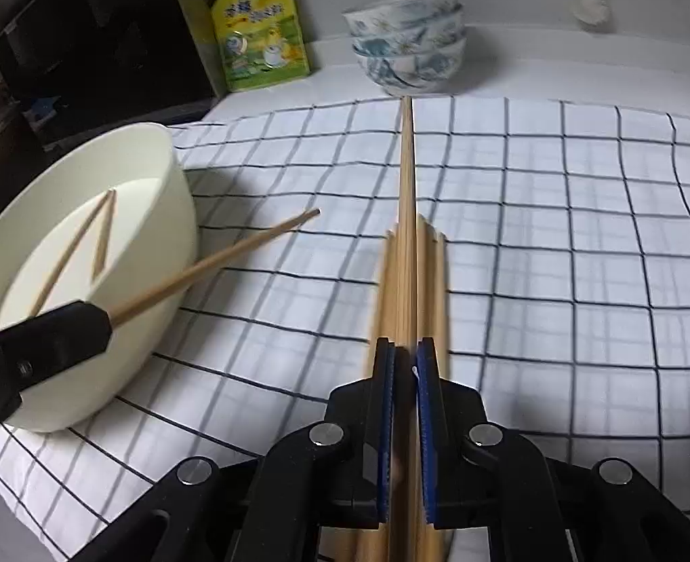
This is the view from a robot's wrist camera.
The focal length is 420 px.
1. how far away is point x=520, y=158 from the camera in this shot
I need it in metres. Number only.
0.293
2. Point x=322, y=223: less than 0.13 metres from camera?
No.
3. the depth at point x=688, y=72 (metres)? Number only.
0.325
4. distance camera point x=169, y=61
I need it in metres. Number only.
0.490
5. Which is farther away in this picture, point x=289, y=4 or point x=447, y=377?
point x=289, y=4
6. What's the z-distance of point x=365, y=516 from the camera (metres)? Number only.
0.066
7. Distance between point x=520, y=158 and point x=447, y=377 please
I need it in metres. Number only.
0.189
